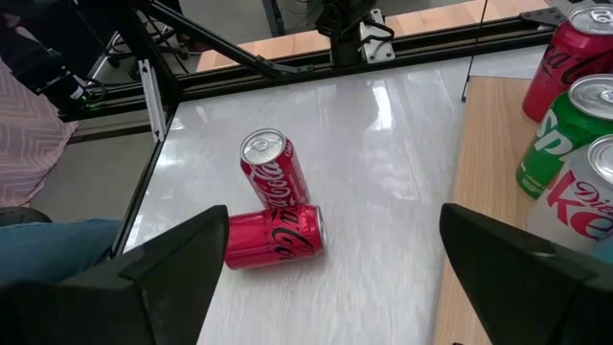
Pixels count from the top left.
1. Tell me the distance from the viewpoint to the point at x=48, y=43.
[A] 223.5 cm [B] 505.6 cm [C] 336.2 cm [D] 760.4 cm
A
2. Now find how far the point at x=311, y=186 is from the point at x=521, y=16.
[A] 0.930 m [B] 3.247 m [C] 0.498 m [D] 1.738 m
C
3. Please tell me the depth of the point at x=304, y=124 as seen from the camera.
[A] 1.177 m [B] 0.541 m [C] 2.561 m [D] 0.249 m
B
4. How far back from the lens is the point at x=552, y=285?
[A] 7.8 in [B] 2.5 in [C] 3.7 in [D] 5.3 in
B
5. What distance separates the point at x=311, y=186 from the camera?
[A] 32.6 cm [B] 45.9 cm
B
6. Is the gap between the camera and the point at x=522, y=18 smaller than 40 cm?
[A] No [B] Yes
A
